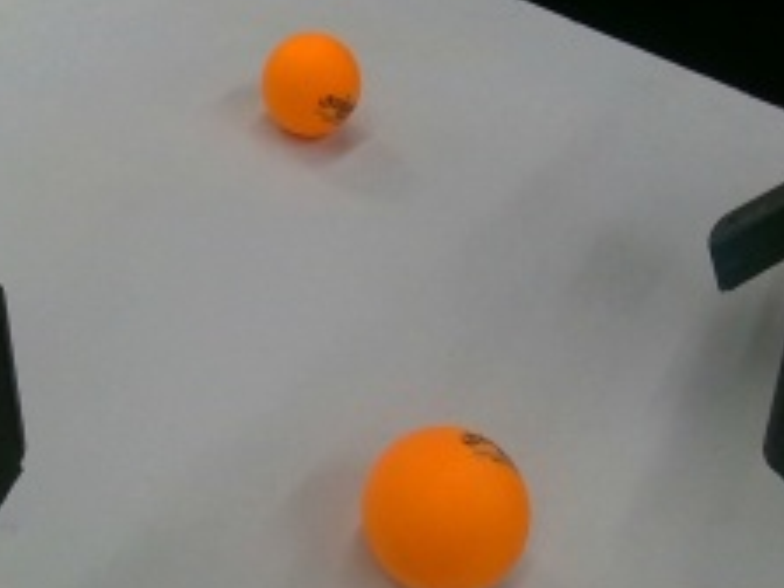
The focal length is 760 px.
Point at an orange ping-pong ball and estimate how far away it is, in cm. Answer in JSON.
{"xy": [442, 491], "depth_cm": 16.9}
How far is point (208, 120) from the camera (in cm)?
31.2
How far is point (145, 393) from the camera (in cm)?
21.7
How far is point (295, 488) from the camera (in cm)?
20.5
